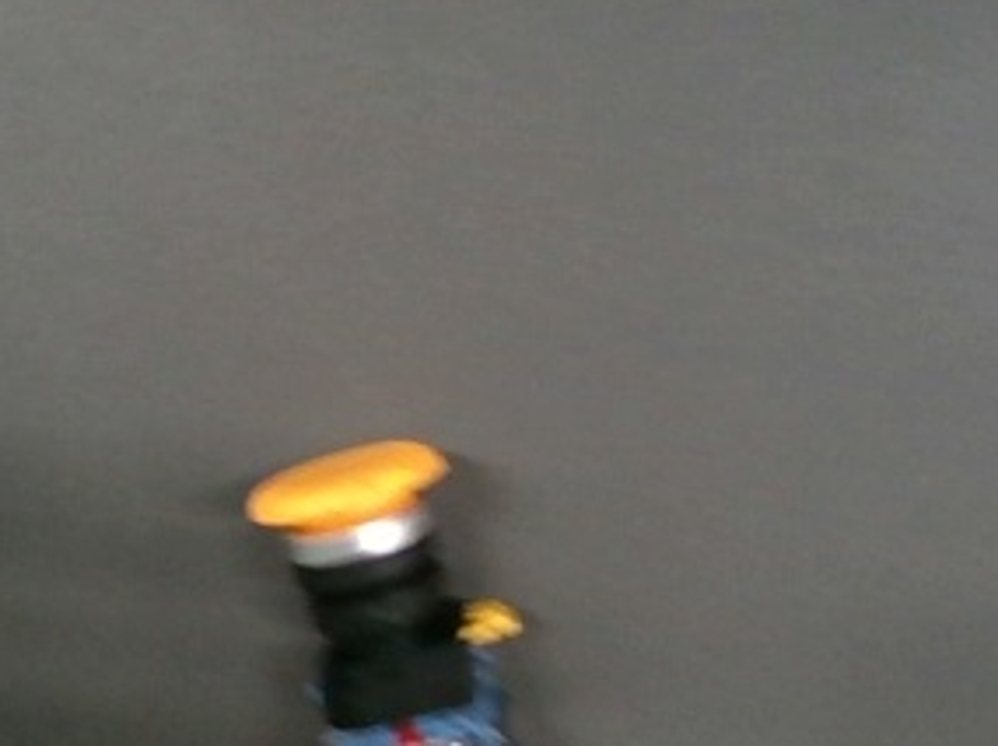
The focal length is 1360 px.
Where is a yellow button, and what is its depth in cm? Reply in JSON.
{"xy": [369, 481], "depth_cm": 26.0}
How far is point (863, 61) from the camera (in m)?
0.27
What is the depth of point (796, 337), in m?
0.28
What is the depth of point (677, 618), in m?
0.29
